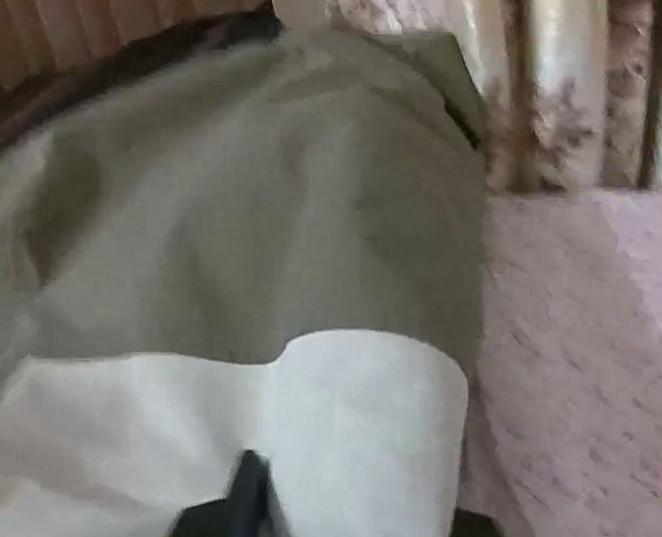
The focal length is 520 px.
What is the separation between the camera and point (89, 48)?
113.90 inches

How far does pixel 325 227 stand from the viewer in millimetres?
165

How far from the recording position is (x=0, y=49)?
2843mm

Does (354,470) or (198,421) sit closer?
(354,470)

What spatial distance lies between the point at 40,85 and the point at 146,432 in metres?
3.108

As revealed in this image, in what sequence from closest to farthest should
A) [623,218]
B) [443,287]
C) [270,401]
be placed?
[270,401] → [443,287] → [623,218]

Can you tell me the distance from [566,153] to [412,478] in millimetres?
285

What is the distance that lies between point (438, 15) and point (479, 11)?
0.083 ft

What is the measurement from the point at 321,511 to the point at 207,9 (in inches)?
126.08

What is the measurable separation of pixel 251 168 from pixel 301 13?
234.0 centimetres

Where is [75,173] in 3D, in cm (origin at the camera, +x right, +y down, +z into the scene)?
(-12.3, -4.9, 22.7)

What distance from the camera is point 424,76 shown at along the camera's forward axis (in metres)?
0.279

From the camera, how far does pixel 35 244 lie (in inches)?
8.50

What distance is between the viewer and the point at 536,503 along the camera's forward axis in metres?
0.163

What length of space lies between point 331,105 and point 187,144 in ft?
0.228

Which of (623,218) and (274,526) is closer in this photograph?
(274,526)

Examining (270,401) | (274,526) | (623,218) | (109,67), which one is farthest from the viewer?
(109,67)

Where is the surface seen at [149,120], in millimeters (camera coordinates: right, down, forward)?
(-90, -76, 239)

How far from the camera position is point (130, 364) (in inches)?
5.66

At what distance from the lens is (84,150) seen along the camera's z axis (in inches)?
9.02

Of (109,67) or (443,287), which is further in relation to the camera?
(109,67)

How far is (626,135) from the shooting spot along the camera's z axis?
315mm

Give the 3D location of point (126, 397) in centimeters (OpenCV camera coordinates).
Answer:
(-6.0, 3.6, 13.8)
